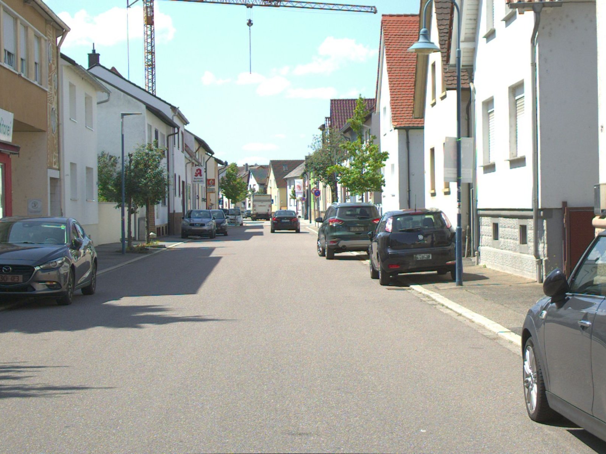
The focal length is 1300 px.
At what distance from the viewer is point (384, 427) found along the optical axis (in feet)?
29.0

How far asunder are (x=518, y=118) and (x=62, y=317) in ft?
39.2

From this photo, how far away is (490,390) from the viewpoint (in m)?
10.8

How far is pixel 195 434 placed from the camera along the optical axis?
28.5 feet

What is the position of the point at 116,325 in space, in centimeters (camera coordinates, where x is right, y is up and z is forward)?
(-245, -128, 1697)

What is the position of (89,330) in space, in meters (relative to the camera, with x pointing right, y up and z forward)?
(-2.69, -1.30, 16.34)

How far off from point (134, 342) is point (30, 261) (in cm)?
652

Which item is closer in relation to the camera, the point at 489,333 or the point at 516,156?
the point at 489,333

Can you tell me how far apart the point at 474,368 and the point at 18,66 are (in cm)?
2388

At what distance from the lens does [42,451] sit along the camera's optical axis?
8002 mm

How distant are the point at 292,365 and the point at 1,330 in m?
5.86

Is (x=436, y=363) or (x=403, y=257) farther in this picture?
(x=403, y=257)

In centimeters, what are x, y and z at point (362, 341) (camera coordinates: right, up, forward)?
(68, -129, 1478)

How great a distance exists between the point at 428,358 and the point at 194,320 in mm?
5056

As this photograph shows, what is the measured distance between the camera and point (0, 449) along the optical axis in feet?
26.8

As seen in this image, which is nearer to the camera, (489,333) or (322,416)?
(322,416)

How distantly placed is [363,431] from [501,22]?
21678 millimetres

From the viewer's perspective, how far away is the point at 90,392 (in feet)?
34.9

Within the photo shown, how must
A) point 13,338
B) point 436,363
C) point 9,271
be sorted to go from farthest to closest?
point 9,271 → point 13,338 → point 436,363

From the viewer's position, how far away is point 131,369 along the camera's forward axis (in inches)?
476

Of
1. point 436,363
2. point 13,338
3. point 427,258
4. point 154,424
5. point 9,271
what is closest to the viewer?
point 154,424

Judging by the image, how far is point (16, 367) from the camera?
1262 centimetres

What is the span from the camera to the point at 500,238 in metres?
30.1
